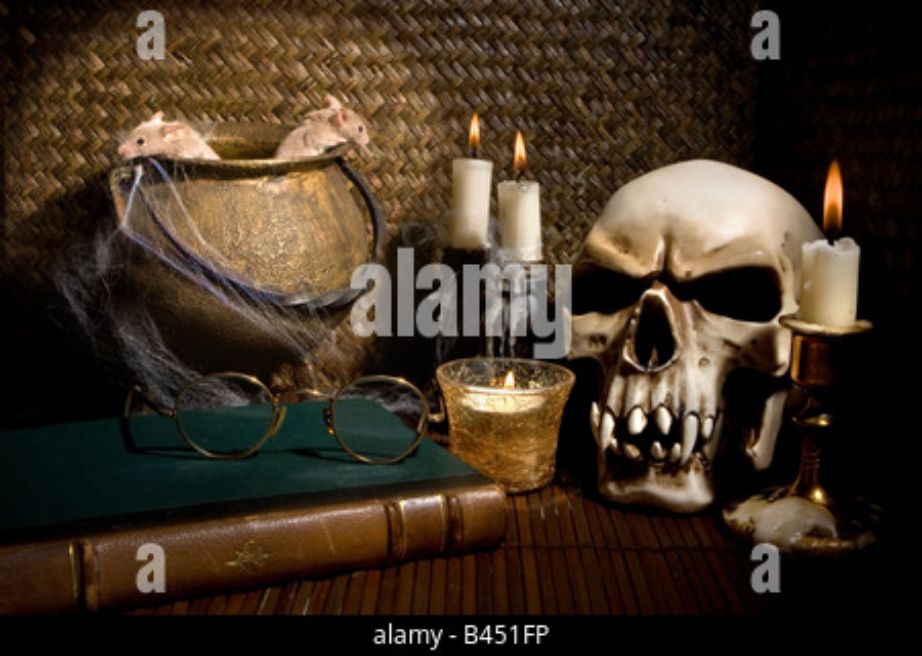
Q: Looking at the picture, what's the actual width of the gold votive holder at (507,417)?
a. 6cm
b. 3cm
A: a
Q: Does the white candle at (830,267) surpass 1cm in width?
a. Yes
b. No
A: a
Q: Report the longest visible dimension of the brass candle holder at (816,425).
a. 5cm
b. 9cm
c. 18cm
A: b
